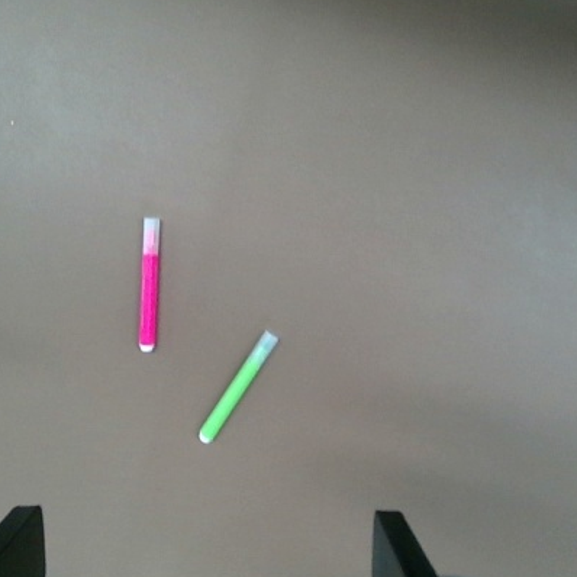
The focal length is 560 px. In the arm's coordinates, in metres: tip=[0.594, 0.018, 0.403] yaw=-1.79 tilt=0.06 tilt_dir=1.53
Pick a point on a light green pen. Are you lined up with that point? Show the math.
Light green pen: pixel (268, 339)
Where the gripper would land: (261, 327)
Offset right in the image ≈ 0.008 m
Offset up in the image ≈ -0.012 m
Image right, in the arm's axes = (cos(yaw), sin(yaw)) = (cos(-1.79), sin(-1.79)) = (-0.217, -0.976)
Image up, in the arm's axes = (-sin(yaw), cos(yaw)) = (0.976, -0.217)
Move = offset right * image right + offset up * image up = 0.008 * (-0.217, -0.976) + (-0.012) * (0.976, -0.217) = (-0.013, -0.005) m
Target = tip + move = (0.594, 0.018) + (-0.013, -0.005) = (0.581, 0.013) m
Length of the move = sqrt((-0.013)^2 + (-0.005)^2) = 0.014 m
Lined up (within 0.02 m)? 0.014 < 0.02, so yes
